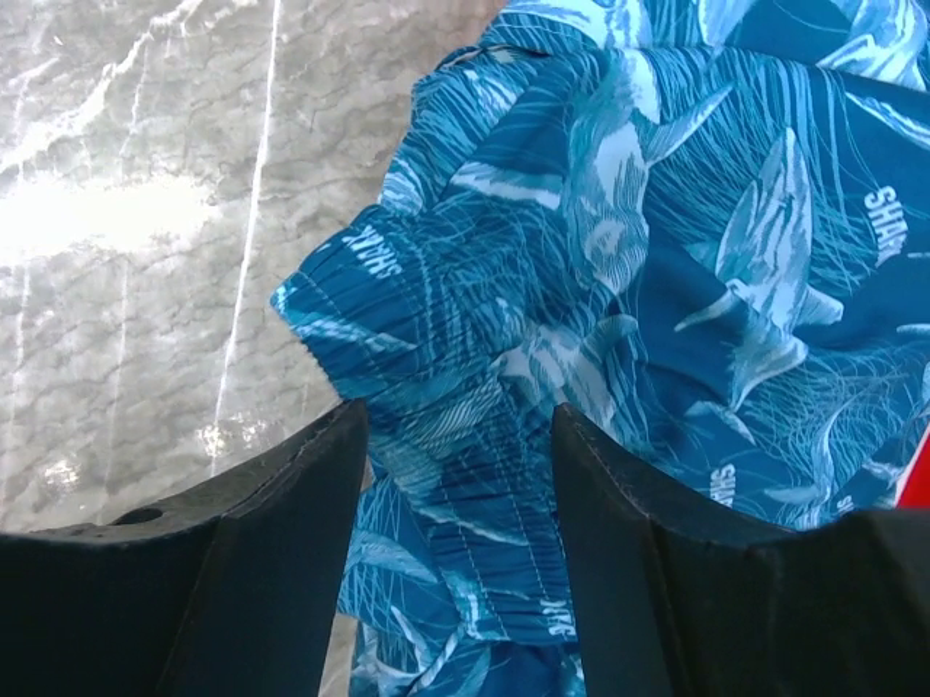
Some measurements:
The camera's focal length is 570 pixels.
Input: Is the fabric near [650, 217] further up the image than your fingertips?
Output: yes
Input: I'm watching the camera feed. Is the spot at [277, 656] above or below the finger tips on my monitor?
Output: below
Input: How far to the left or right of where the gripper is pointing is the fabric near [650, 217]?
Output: 5.8 cm right
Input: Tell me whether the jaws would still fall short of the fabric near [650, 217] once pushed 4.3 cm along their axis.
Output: yes
